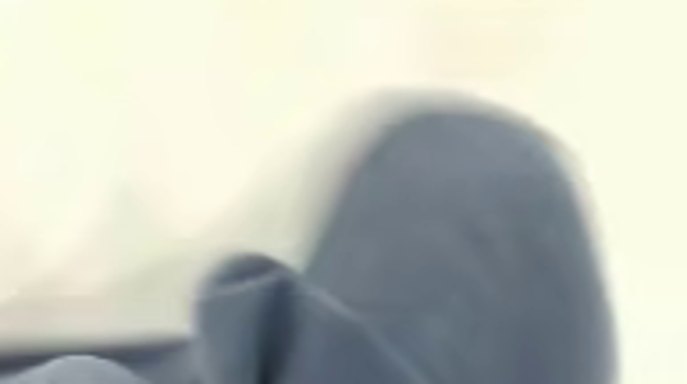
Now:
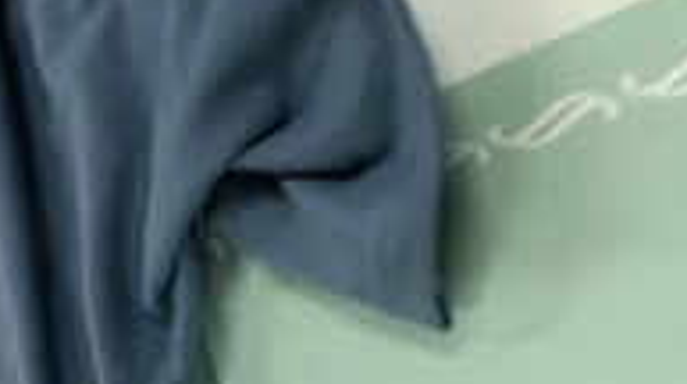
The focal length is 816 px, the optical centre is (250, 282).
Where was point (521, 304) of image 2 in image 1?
out of view
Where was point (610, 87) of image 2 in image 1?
out of view
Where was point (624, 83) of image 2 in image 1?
out of view
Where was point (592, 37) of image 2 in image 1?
out of view
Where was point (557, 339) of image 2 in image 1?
out of view
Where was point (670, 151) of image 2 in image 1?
out of view
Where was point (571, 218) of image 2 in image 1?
out of view
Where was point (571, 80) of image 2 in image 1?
out of view
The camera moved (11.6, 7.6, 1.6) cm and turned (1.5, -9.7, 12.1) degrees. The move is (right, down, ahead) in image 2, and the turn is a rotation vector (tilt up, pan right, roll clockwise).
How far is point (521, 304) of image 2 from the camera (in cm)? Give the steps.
Match in image 1: out of view, so can't triangulate
Estimated depth: about 22.8 cm
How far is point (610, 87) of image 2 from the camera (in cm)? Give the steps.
Match in image 1: out of view, so can't triangulate
Estimated depth: about 20.0 cm
